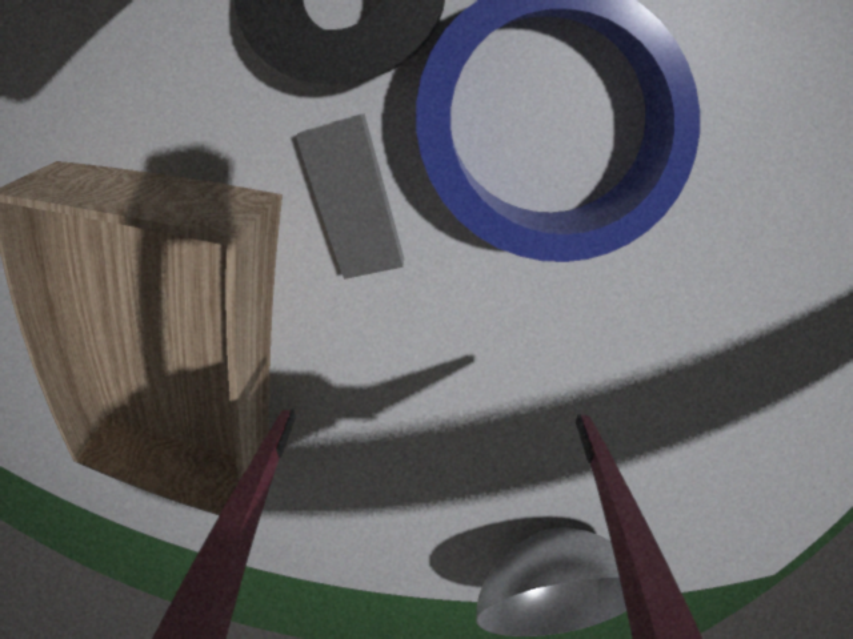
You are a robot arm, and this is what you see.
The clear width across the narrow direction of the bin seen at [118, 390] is 119 mm.
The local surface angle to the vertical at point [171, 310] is 90 degrees.
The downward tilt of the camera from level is 57 degrees.
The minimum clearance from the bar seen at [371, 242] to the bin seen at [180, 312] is 16 mm.
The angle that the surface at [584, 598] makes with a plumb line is 24 degrees.
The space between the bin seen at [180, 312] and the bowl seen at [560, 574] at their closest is 157 mm.
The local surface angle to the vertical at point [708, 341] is 90 degrees.
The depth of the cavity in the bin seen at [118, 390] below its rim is 42 mm.
